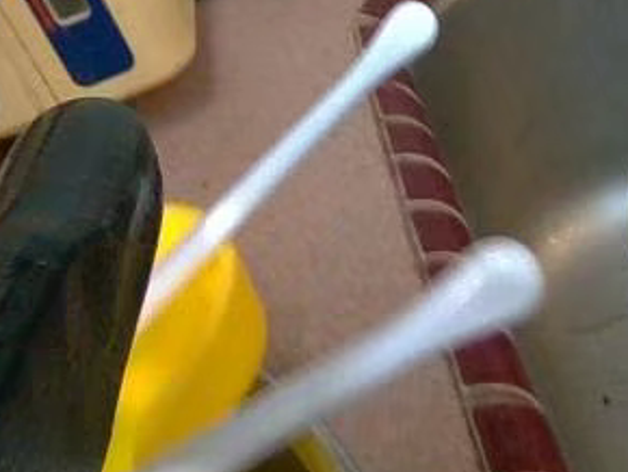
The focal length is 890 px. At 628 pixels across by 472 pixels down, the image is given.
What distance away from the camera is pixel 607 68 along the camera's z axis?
339 millimetres

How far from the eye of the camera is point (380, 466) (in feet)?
0.537

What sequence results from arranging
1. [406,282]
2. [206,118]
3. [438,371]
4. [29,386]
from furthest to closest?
1. [206,118]
2. [406,282]
3. [438,371]
4. [29,386]

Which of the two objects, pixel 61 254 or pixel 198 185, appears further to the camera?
pixel 198 185

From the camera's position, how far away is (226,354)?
0.124m

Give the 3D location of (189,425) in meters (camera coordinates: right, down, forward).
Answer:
(-0.016, 0.024, 0.117)

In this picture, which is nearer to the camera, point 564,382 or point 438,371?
point 438,371

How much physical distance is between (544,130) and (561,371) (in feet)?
0.302

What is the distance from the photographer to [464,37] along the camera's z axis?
298 mm

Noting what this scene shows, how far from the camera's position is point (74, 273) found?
75 millimetres

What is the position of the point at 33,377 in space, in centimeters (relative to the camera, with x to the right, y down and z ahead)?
(-2.1, 1.0, 6.7)

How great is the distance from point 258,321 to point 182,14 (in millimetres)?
147

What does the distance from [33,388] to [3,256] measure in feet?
0.039

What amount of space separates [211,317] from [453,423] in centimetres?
6.2

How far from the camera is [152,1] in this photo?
23.9cm

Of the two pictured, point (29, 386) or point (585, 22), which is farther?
point (585, 22)

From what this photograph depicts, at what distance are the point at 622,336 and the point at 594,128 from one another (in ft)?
0.275

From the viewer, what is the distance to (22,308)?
6.8 cm

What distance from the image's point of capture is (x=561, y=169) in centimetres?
35.3

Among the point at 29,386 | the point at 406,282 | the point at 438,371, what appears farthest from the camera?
the point at 406,282

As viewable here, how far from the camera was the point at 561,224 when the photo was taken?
0.358 metres

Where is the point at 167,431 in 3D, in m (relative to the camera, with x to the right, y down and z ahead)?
(-0.018, 0.024, 0.114)

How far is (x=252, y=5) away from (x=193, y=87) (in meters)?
0.050
